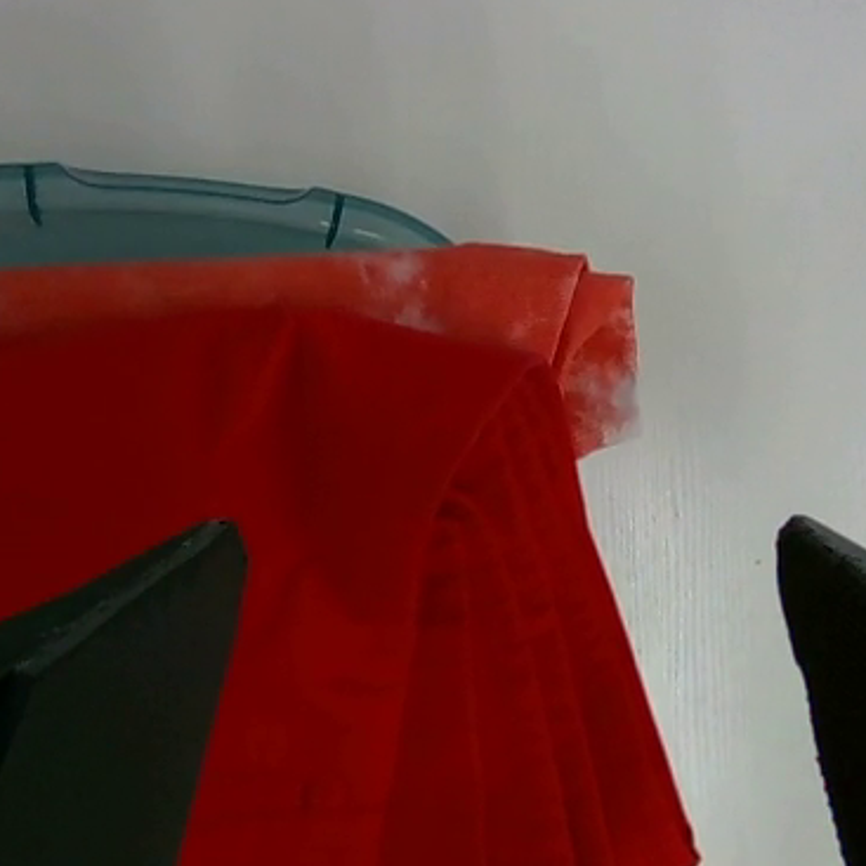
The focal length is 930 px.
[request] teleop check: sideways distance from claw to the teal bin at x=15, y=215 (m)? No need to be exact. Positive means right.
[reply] -0.16
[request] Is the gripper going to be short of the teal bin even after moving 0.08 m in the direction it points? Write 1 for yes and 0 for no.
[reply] 1
